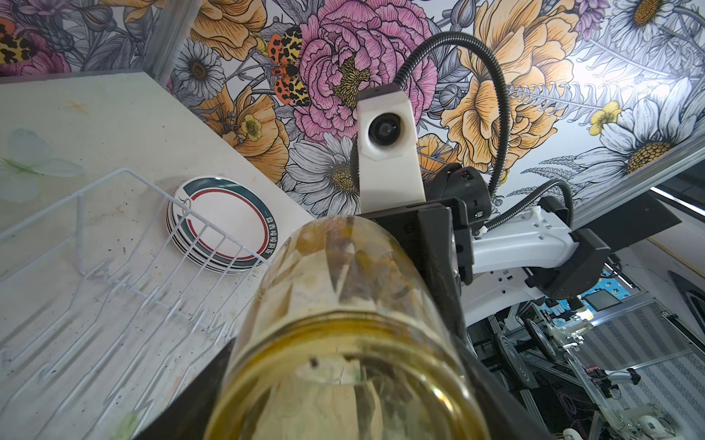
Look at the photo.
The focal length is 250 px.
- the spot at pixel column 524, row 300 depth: 15.3 inches
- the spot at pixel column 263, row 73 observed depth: 23.4 inches
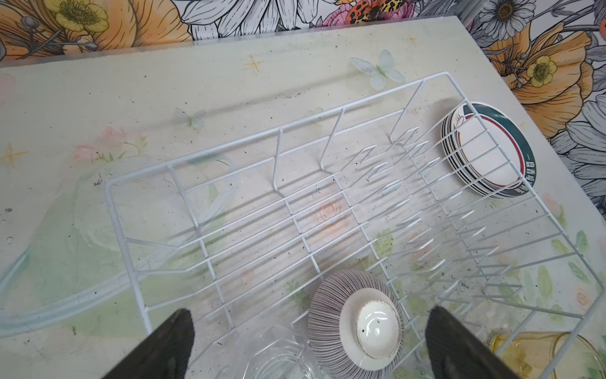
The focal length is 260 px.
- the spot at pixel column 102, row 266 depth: 11.5 inches
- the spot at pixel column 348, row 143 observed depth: 16.8 inches
